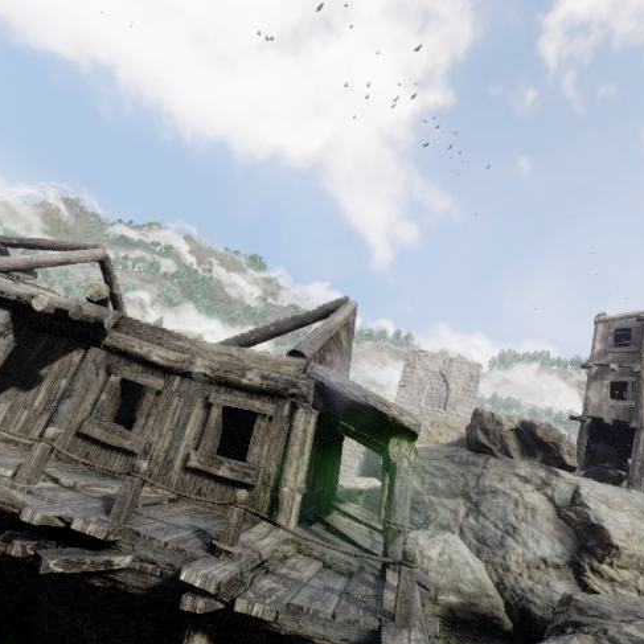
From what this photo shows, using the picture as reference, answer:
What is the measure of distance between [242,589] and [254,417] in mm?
9790

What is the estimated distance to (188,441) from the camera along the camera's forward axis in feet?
26.7

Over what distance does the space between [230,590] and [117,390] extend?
5350mm

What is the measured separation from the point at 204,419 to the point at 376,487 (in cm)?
1903

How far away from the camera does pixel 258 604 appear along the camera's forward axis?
4.54 meters

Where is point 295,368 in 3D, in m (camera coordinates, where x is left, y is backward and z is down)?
(0.51, -8.40, 0.92)

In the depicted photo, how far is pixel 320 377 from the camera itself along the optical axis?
8257mm

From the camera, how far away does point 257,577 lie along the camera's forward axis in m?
5.40

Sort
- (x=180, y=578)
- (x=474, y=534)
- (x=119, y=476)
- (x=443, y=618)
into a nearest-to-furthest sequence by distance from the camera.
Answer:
(x=180, y=578), (x=119, y=476), (x=443, y=618), (x=474, y=534)

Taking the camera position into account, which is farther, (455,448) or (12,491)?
(455,448)

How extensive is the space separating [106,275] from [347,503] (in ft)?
42.8

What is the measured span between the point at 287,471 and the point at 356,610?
2830mm

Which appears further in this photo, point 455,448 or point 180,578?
point 455,448

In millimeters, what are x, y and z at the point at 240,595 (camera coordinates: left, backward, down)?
(891, -4682, 2996)

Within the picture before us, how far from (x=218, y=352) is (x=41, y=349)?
3961 mm

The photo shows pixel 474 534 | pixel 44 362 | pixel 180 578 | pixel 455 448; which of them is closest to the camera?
pixel 180 578

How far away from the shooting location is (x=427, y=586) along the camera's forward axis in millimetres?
7323

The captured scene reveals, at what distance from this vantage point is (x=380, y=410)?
304 inches

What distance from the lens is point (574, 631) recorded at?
320 inches

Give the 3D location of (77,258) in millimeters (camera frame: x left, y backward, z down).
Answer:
(8036, -14136, -2077)

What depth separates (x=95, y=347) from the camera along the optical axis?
921 centimetres

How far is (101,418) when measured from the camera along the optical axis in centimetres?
853
